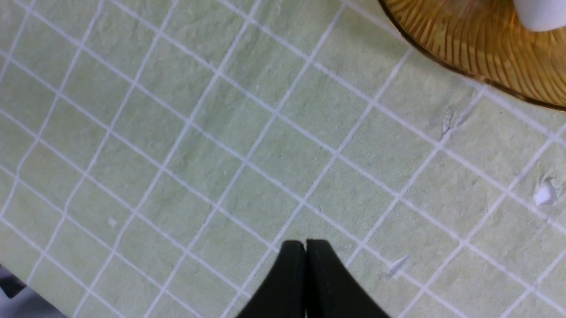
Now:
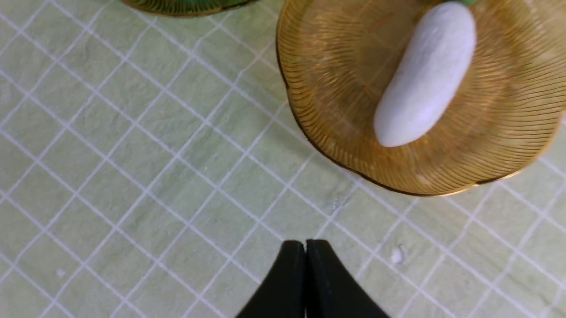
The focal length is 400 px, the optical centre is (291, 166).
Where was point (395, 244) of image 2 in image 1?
[541, 177]
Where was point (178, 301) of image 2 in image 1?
[246, 251]
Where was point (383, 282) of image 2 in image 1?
[517, 230]
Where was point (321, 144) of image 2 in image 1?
[423, 37]
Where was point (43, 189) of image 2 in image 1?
[74, 127]
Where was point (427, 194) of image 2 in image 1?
out of view
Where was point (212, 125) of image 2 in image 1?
[258, 23]
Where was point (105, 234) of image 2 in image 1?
[152, 176]
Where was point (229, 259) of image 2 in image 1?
[302, 203]
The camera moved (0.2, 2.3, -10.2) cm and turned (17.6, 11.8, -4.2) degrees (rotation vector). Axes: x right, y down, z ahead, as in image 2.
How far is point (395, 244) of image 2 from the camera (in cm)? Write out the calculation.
Same point in image 1: (541, 177)
Lens distortion: small
Corrected for the turn = (541, 177) rotated by (-17.6, -11.8, 4.2) degrees = (443, 313)
Disparity in y = 313 - 244 = 69 px
Pixels from centre = 313 - 166 = 147 px
Depth = (focal length · move down - pixels from centre · move ahead) / disparity = (400 · 2.3 - 147 · (-10.2)) / 69 = (920 - (-1499.4)) / 69 = 2419.4 / 69 = 35.1 cm
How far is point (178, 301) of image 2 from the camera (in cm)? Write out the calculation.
Same point in image 1: (246, 251)
Lens distortion: small
Corrected for the turn = (246, 251) rotated by (-17.6, -11.8, 4.2) degrees = (135, 394)
Disparity in y = 394 - 301 = 93 px
Pixels from centre = 394 - 166 = 228 px
Depth = (focal length · move down - pixels from centre · move ahead) / disparity = (400 · 2.3 - 228 · (-10.2)) / 93 = (920 - (-2325.6)) / 93 = 3245.6 / 93 = 34.9 cm
